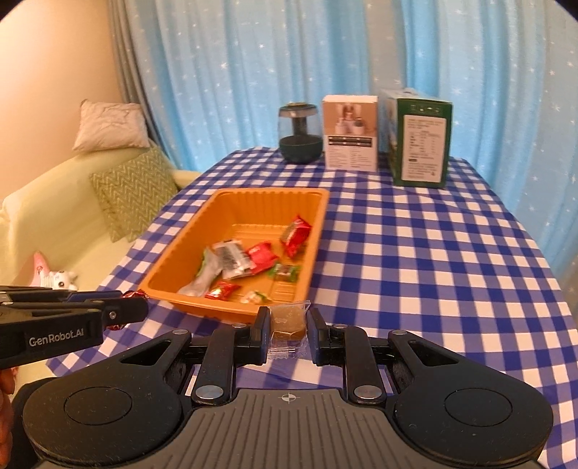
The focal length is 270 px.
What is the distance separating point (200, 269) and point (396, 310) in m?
0.277

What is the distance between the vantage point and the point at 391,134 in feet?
1.814

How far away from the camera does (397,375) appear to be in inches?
2.91

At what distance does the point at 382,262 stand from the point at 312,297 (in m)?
0.125

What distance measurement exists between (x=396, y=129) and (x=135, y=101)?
1.557m

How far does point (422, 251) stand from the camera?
397 mm

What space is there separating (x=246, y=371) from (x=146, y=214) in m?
1.150

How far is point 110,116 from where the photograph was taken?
111.5 cm

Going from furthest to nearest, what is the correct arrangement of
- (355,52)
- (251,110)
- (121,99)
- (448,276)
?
1. (121,99)
2. (251,110)
3. (355,52)
4. (448,276)

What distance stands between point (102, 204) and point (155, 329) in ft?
3.725

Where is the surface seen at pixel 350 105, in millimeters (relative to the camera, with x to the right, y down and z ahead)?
(146, -340, 561)

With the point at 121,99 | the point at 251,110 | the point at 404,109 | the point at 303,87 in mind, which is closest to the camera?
the point at 404,109

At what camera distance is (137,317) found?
0.562 feet

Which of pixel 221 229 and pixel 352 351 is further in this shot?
pixel 221 229

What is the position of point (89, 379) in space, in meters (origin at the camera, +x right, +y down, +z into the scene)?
(-0.053, 0.035, 0.051)

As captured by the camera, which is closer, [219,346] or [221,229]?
[219,346]

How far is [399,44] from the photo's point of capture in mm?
561

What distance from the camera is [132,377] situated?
0.057m

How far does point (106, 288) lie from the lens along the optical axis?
402 millimetres

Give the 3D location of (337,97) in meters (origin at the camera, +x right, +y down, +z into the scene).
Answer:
(0.122, -0.380, 0.592)

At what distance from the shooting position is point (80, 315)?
9.9cm

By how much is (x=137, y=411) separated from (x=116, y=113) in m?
1.644
